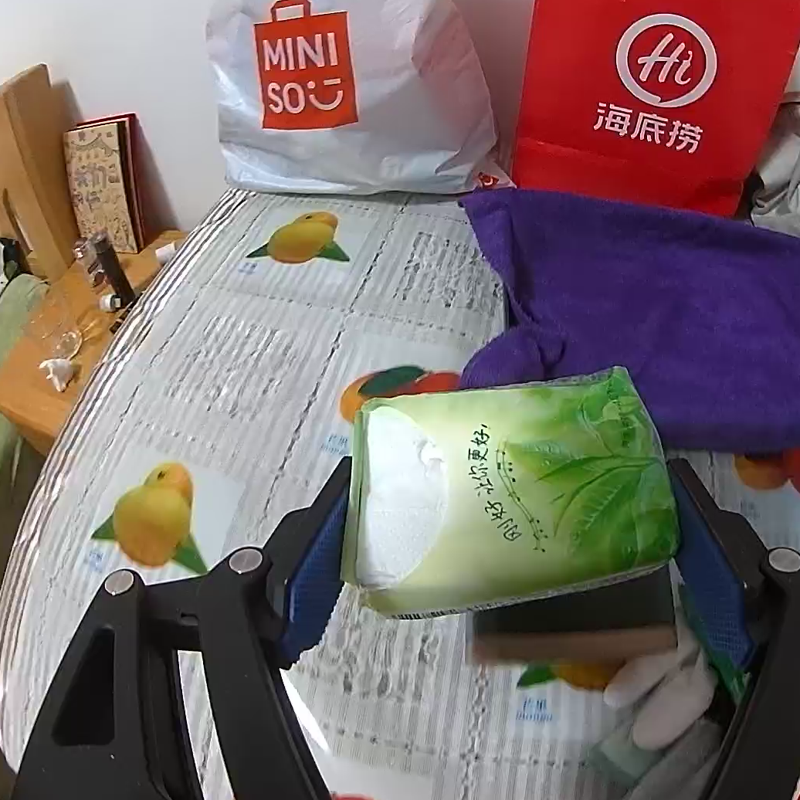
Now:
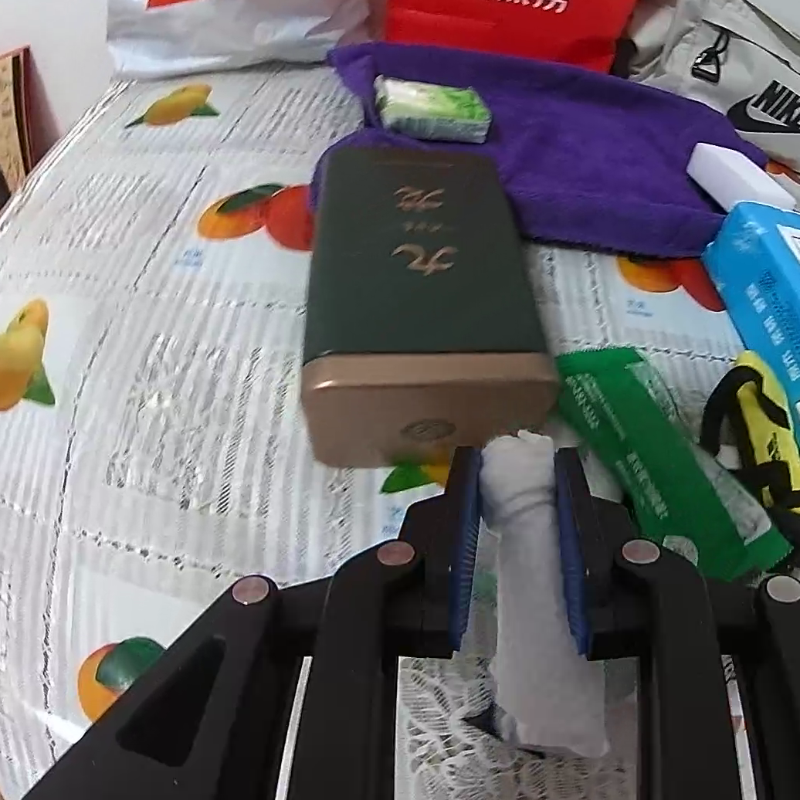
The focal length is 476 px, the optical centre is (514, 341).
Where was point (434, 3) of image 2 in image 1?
[565, 137]
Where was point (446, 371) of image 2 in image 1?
[594, 645]
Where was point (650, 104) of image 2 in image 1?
[775, 250]
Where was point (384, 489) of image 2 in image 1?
[519, 684]
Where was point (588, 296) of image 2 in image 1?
hidden
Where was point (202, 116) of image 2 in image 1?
[331, 259]
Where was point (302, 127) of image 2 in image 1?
[437, 289]
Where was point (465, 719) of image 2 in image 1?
out of view
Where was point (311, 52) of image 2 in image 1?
[440, 186]
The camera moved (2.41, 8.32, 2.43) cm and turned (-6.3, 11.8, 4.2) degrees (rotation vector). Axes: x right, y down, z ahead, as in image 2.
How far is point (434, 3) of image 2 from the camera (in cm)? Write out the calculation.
Same point in image 1: (565, 137)
Lens distortion: too large to triangulate
Depth ≈ 34.9 cm
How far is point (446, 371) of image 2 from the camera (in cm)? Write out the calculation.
Same point in image 1: (594, 645)
Lens distortion: too large to triangulate
Depth ≈ 13.5 cm
